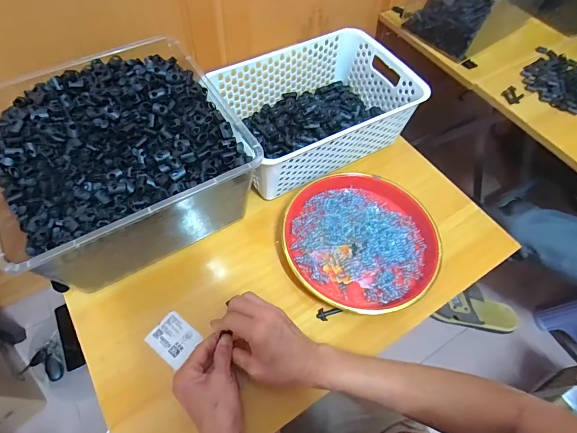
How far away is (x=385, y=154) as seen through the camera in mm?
633

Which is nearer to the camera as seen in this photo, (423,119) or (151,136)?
(151,136)

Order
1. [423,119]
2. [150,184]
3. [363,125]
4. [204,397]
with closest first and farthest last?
1. [204,397]
2. [150,184]
3. [363,125]
4. [423,119]

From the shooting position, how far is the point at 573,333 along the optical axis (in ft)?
3.07

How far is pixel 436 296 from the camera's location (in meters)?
0.48

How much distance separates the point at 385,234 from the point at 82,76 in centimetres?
48.3

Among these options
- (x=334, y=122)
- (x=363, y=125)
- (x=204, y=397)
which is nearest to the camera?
(x=204, y=397)

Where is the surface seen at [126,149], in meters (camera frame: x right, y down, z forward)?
(-0.214, -0.088, 0.450)

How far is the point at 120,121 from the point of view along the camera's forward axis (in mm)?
453

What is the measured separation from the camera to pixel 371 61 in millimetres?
621

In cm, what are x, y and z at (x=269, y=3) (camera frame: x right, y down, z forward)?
(-3.8, -41.6, 68.3)

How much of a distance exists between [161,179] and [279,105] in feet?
0.94

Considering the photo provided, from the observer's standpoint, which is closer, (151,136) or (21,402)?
(151,136)

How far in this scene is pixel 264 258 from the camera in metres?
0.54

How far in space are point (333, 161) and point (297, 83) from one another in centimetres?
18.6

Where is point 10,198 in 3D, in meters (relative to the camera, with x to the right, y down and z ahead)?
(-0.316, -0.020, 0.384)

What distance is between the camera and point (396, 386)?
1.190 ft

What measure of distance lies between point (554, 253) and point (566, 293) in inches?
10.03

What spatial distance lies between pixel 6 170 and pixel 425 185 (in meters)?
0.60

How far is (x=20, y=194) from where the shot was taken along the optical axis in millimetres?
387

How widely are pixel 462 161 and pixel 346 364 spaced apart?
2.835ft

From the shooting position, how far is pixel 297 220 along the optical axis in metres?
0.53

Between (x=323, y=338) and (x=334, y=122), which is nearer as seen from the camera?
(x=323, y=338)
